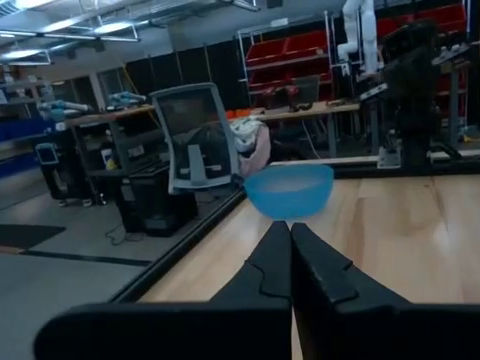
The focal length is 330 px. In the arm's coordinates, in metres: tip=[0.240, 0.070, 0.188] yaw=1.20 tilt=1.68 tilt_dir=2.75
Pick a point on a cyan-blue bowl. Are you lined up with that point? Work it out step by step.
Cyan-blue bowl: at (300, 198)
Going straight down, the gripper lands: below the picture
Error right in the picture ≈ 0.026 m
Error up in the picture ≈ 0.432 m
Picture right, in the arm's axes = (cos(yaw), sin(yaw)) = (cos(1.20), sin(1.20)) = (0.362, 0.932)
Picture up, in the arm's axes = (-sin(yaw), cos(yaw)) = (-0.932, 0.362)
Move = error right * picture right + error up * picture up = 0.026 * (0.362, 0.932) + 0.432 * (-0.932, 0.362) = (-0.393, 0.181) m
New position = tip + move = (0.240, 0.070) + (-0.393, 0.181) = (-0.153, 0.251) m
Distance to move = sqrt((-0.393)^2 + 0.181^2) = 0.433 m
Lined up (within 0.02 m)? 0.433 >= 0.02, so no
